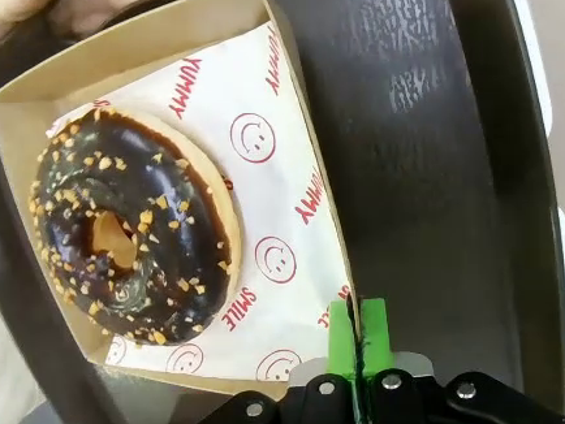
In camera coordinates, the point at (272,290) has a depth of 165 millimeters.
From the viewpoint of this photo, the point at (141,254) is 152 millimeters away.
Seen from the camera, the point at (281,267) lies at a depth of 161 millimeters.
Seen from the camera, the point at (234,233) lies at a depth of 153 millimeters.
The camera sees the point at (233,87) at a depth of 149 millimeters.
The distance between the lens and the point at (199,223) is 144 millimeters.
